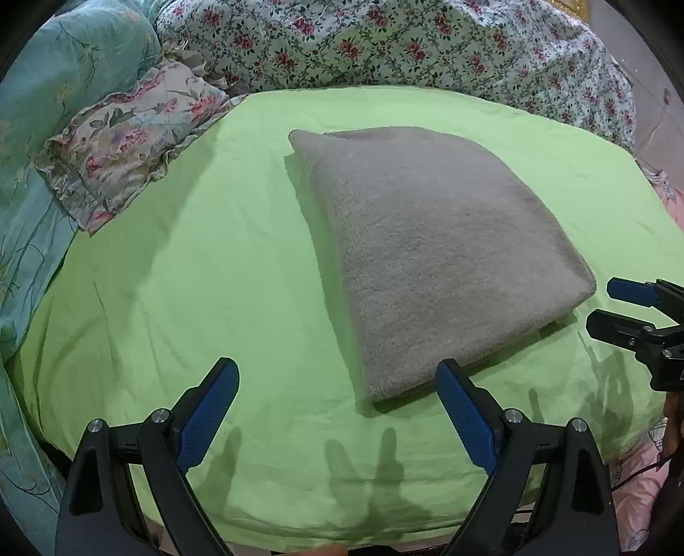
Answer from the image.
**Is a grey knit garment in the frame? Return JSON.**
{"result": true}

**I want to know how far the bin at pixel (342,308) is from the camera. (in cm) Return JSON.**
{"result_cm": null}

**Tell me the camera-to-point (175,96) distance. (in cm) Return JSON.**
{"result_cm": 35}

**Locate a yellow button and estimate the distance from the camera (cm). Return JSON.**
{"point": null, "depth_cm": null}

